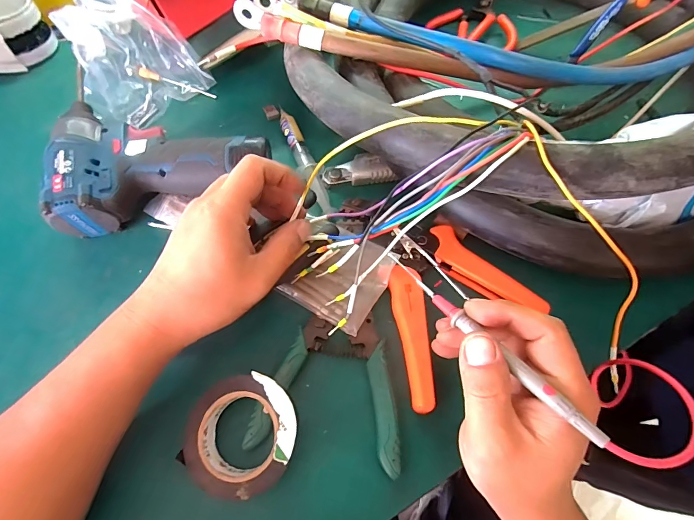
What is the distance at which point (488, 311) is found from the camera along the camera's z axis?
206 millimetres

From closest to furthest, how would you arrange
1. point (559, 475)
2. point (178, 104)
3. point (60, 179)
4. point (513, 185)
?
1. point (559, 475)
2. point (513, 185)
3. point (60, 179)
4. point (178, 104)

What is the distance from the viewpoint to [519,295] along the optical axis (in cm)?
29.1

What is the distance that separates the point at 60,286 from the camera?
31.0cm

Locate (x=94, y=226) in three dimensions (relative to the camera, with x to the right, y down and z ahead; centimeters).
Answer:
(-21.3, -2.8, 31.4)

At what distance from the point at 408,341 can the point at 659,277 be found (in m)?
0.207

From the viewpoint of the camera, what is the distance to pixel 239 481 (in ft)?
0.740

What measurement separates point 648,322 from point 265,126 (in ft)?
1.319

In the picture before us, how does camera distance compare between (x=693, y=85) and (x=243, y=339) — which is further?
(x=693, y=85)

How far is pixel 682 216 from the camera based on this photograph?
31.0 centimetres

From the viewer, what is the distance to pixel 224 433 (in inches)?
9.87

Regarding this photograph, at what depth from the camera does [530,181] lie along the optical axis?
0.853 feet

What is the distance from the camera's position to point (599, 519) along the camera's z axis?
938mm

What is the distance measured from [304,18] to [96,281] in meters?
0.300

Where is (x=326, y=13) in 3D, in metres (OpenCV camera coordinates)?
(-0.021, -0.248, 0.375)

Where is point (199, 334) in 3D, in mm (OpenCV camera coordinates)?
(-91, 46, 230)

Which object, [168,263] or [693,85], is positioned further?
[693,85]

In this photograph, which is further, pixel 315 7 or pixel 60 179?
pixel 315 7

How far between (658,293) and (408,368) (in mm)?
212

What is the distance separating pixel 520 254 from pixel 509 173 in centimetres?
7.5

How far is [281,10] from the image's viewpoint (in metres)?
0.342

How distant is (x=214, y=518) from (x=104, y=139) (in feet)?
1.010

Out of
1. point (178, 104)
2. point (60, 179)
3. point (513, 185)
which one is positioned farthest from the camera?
point (178, 104)
